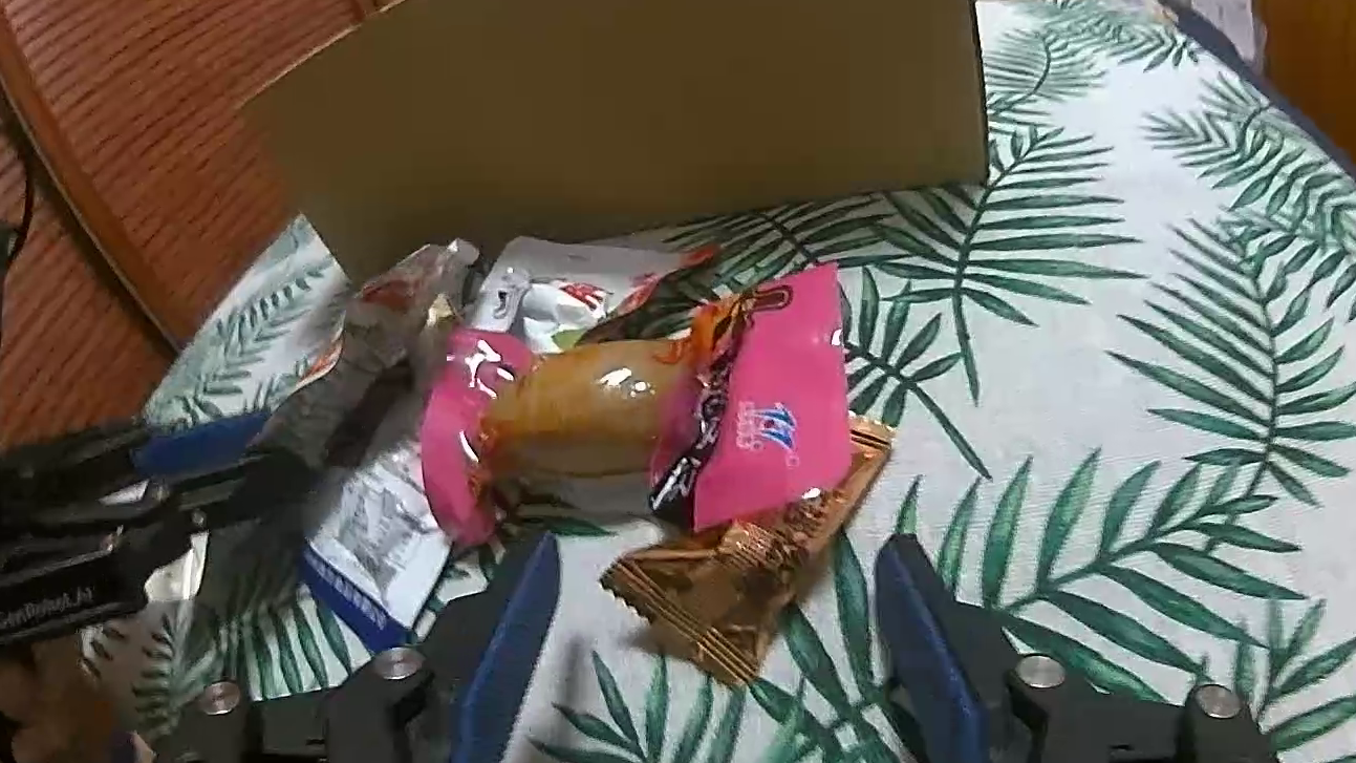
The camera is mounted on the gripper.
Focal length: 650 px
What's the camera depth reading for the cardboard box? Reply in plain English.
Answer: Depth: 0.183 m.
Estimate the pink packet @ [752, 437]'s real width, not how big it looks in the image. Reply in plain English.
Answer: Roughly 0.040 m.
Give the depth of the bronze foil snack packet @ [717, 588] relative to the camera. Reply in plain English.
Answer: Maybe 0.123 m.
